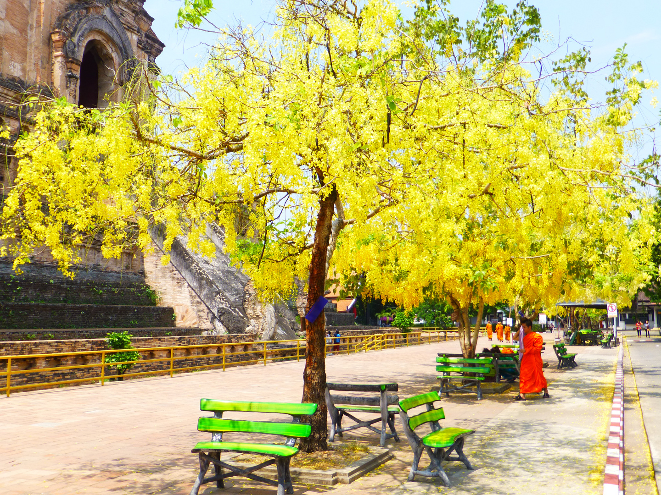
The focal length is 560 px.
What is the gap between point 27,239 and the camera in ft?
23.6

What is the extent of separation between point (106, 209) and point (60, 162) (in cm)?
95

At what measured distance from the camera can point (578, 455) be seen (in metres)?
6.74

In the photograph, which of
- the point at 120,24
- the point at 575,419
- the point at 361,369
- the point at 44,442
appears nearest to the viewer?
the point at 44,442

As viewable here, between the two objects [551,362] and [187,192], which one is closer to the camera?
[187,192]

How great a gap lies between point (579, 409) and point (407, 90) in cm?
669

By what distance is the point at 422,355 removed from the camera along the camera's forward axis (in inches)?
1006

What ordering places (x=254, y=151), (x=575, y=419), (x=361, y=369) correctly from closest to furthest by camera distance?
1. (x=254, y=151)
2. (x=575, y=419)
3. (x=361, y=369)

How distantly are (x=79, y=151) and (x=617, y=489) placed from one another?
6.72 meters

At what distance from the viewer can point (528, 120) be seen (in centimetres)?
959

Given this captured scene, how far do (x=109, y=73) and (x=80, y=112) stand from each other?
22.9 m

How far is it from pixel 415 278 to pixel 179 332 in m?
11.2

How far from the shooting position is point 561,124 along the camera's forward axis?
404 inches

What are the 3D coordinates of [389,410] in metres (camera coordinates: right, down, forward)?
(0.83, 2.28, 7.88)

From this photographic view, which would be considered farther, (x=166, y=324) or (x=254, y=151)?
(x=166, y=324)

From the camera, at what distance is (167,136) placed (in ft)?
22.0

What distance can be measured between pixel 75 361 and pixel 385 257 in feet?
26.8

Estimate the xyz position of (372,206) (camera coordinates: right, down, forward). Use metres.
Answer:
(0.57, -0.55, 7.58)

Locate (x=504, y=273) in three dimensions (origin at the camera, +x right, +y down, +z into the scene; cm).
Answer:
(379, 57, 1227)

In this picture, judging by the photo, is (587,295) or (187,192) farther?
(587,295)

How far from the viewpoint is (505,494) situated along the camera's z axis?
529 cm

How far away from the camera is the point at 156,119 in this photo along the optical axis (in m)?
7.11

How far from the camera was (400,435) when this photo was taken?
8.39 meters
